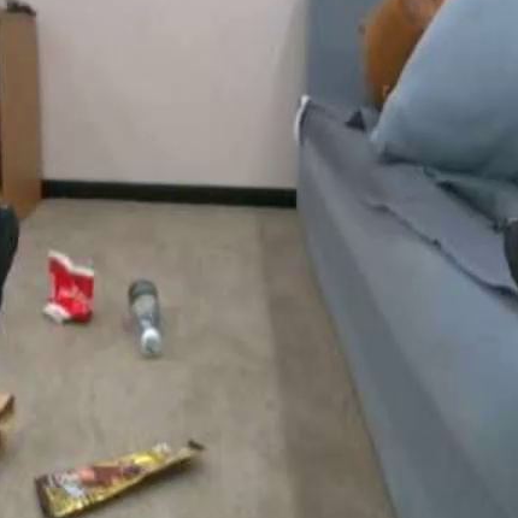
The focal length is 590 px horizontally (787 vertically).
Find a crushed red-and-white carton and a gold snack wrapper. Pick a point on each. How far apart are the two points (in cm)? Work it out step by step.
Crushed red-and-white carton: pixel (71, 280), depth ≈ 116.1 cm
Gold snack wrapper: pixel (66, 494), depth ≈ 72.9 cm
Difference in the image plane ≈ 19.8 cm
Depth difference = 116.1 - 72.9 = 43.2 cm
Total distance = sqrt(difference in the image plane^2 + depth difference^2) = sqrt(19.8^2 + 43.2^2) = 47.5 cm
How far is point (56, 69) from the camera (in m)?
1.847
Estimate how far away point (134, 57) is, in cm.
183.5
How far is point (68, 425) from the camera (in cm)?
87.1
